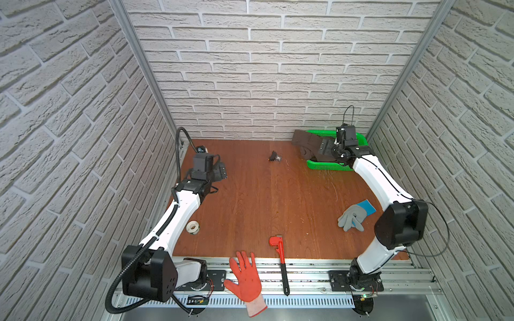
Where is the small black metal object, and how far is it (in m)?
(273, 157), 1.147 m
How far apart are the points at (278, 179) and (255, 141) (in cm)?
32.7
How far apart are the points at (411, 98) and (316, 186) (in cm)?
60.9
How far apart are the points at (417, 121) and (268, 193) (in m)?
0.759
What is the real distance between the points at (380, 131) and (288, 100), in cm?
58.2
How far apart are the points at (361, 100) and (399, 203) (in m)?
0.765
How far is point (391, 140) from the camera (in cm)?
103.6
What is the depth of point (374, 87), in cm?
100.2
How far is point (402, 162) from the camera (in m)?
0.954
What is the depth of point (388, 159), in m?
1.055
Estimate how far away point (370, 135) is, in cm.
120.6
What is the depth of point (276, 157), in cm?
114.9
